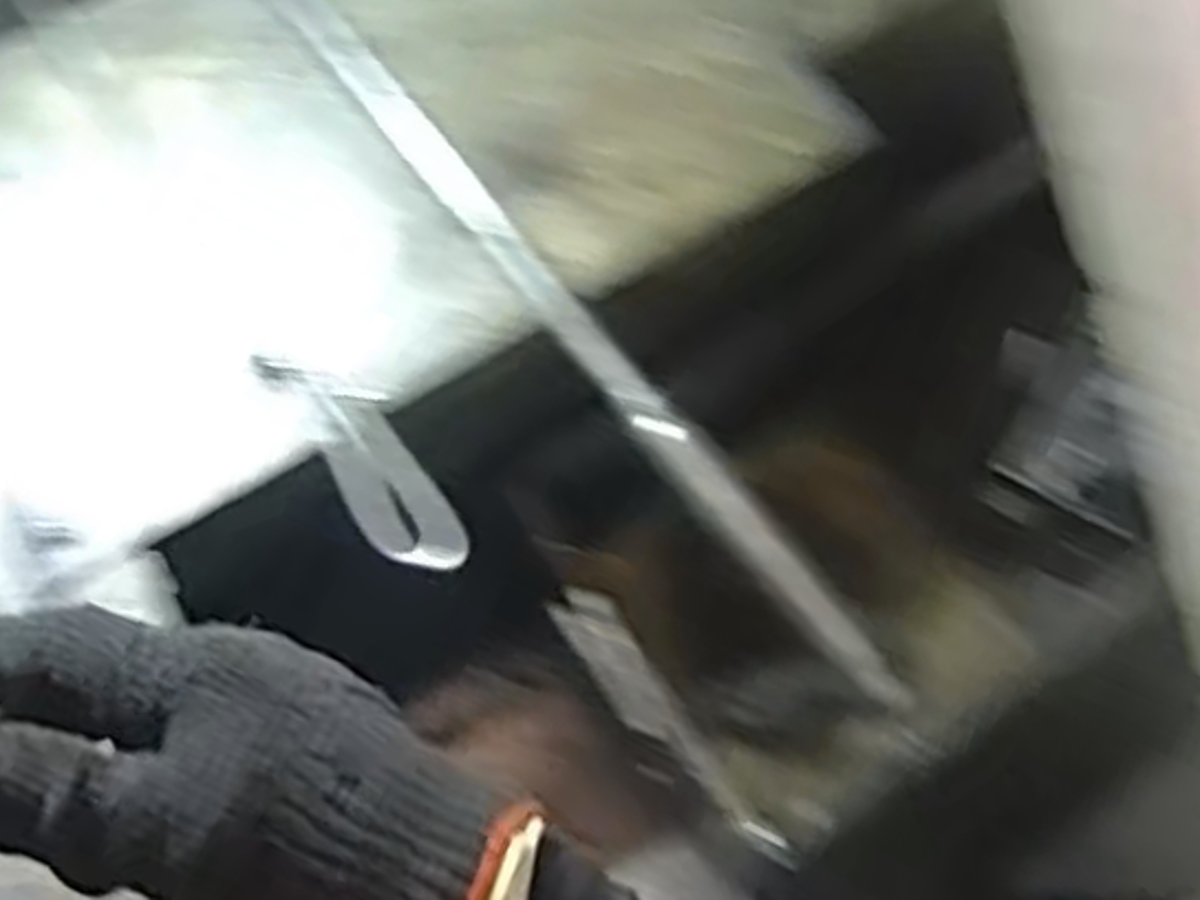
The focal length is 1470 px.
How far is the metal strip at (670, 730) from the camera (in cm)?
66.4
